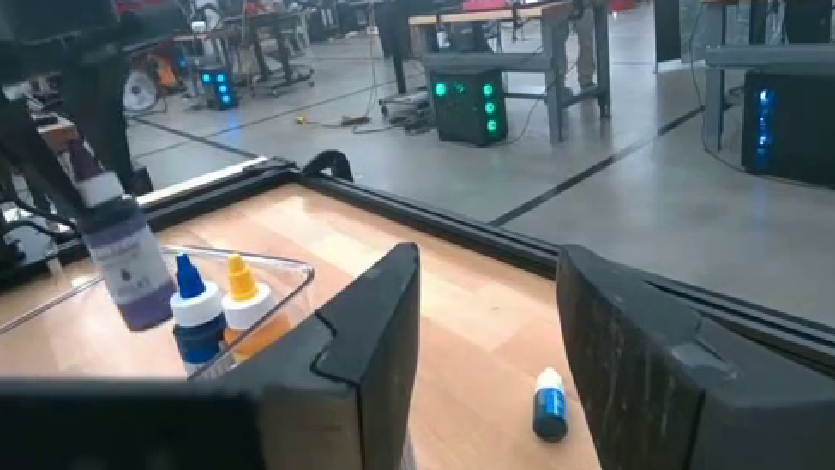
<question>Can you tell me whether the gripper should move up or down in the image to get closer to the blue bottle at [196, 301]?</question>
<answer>down</answer>
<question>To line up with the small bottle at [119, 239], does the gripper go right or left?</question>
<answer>left</answer>
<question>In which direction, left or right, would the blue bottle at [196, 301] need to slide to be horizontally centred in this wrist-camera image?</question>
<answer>right</answer>
